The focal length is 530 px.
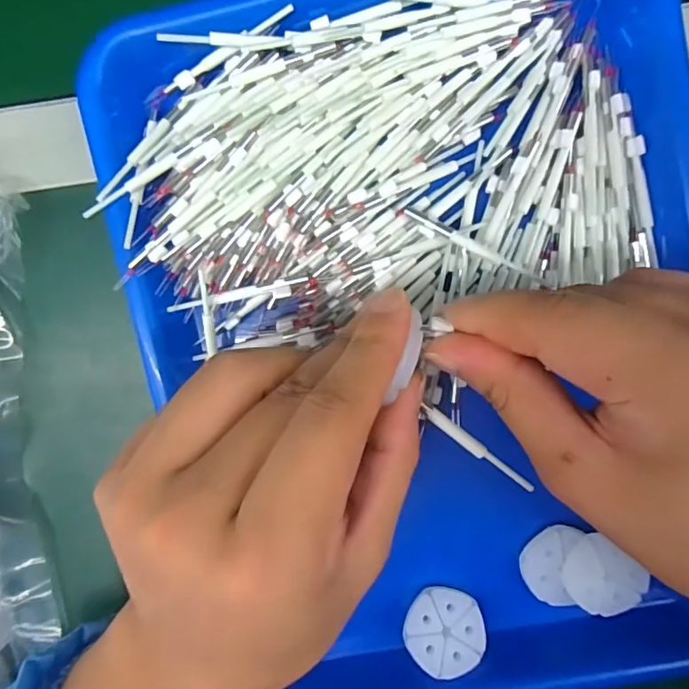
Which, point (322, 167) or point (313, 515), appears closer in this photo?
point (313, 515)

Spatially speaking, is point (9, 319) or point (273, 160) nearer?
point (273, 160)

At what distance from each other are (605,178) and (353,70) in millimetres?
119

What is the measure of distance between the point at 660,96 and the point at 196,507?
9.47 inches

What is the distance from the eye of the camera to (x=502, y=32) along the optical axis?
8.86 inches

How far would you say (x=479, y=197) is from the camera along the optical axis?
240mm

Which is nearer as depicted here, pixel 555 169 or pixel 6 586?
pixel 555 169

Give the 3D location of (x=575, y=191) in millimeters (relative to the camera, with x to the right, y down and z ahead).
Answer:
(103, -68, 234)

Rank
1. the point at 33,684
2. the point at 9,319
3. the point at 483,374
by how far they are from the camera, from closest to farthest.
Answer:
1. the point at 483,374
2. the point at 33,684
3. the point at 9,319

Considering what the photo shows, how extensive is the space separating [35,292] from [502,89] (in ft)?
0.789

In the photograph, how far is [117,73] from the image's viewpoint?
22.4 cm

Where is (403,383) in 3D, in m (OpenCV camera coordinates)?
(0.019, 0.013, 0.172)

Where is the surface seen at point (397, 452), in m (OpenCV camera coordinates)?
(0.018, 0.036, 0.176)

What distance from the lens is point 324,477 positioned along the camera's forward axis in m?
0.138

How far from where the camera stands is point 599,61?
0.231 meters

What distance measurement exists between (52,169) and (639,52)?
280 millimetres

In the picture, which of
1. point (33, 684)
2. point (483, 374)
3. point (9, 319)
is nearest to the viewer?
point (483, 374)

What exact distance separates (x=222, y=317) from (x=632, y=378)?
0.174 metres

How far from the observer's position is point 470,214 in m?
0.238

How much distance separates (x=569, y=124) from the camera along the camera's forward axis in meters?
0.231

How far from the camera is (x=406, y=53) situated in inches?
8.74

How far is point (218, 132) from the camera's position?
0.711 ft

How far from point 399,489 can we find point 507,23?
19.8 cm
